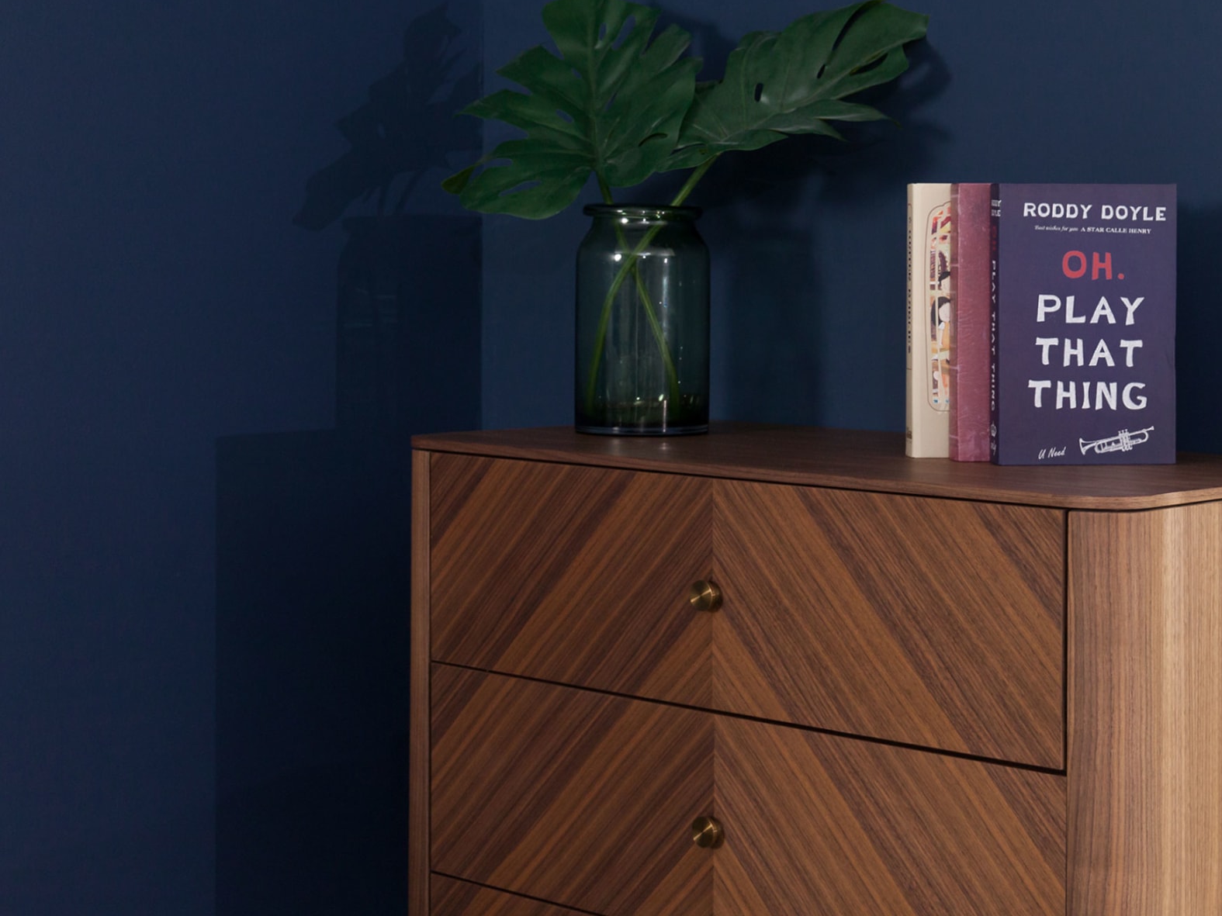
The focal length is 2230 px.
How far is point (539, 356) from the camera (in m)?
2.300
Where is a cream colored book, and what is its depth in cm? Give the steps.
Position in the image: (929, 319)
Endpoints: (929, 182), (929, 456)
Apparent size = 456 - 182 = 274 px
True size ≈ 21.4 cm
Depth = focal length × true size / apparent size = 2230 × 21.4 / 274 = 174.2 cm
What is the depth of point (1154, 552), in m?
1.519
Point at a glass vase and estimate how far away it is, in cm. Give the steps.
Position in the image: (642, 322)
Endpoints: (642, 207), (642, 433)
Apparent size = 433 - 207 = 226 px
True size ≈ 19.5 cm
Depth = focal length × true size / apparent size = 2230 × 19.5 / 226 = 192.4 cm
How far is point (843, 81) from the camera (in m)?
1.938
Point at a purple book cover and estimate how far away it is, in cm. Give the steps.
Position in the image: (1082, 323)
Endpoints: (1080, 463), (1085, 186)
Apparent size = √((1085 - 1080)² + (463 - 186)²) = 277 px
True size ≈ 20.7 cm
Depth = focal length × true size / apparent size = 2230 × 20.7 / 277 = 166.6 cm
